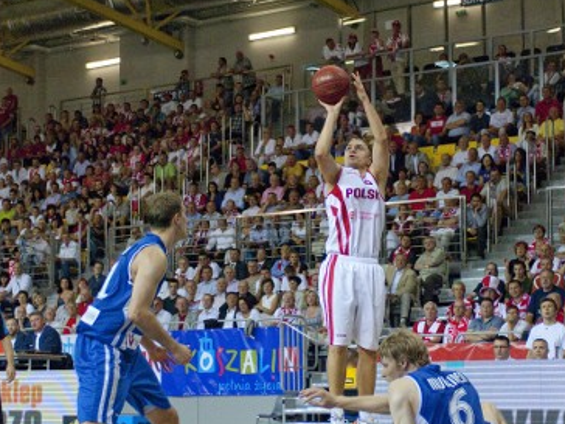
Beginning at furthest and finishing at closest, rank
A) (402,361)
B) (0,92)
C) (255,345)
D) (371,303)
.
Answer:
(0,92) > (255,345) > (371,303) > (402,361)

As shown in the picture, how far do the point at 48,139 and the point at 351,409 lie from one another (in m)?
26.1

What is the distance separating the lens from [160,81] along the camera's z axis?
33.0m

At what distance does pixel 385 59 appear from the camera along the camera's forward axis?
88.4 feet

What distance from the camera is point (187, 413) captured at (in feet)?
57.5

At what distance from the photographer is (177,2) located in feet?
99.6

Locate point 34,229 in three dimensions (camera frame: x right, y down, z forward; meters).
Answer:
(-4.82, 0.33, 25.45)

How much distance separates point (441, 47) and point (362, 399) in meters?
20.2

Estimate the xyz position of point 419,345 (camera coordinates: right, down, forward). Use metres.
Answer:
(0.67, 0.65, 6.33)

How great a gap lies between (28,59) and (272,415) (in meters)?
21.7

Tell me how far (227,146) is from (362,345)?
1912 cm

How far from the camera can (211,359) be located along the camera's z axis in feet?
56.2

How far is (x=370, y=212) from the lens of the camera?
26.3 ft

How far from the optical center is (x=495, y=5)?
92.2ft

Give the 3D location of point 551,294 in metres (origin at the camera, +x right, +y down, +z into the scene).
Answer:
(3.16, 0.97, 15.19)

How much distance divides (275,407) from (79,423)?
972cm

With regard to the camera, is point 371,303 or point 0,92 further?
point 0,92

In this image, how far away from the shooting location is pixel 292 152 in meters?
24.3

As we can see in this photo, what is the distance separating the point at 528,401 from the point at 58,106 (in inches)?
975

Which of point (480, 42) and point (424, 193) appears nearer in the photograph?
point (424, 193)

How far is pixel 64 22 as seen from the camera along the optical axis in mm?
32397

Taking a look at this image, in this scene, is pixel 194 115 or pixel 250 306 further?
pixel 194 115

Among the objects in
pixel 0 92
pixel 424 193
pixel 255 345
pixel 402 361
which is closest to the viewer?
pixel 402 361
